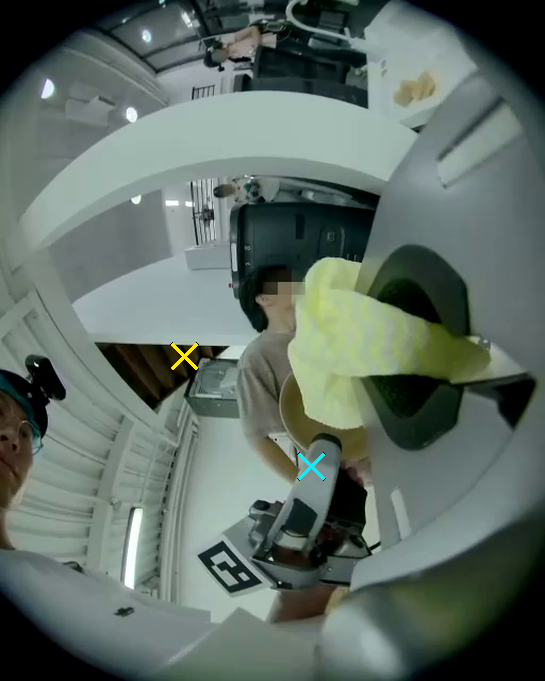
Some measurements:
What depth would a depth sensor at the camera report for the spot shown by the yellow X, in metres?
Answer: 2.20 m
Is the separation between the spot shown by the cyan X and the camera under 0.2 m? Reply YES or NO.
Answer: YES
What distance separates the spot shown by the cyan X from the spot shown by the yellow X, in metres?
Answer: 2.46 m
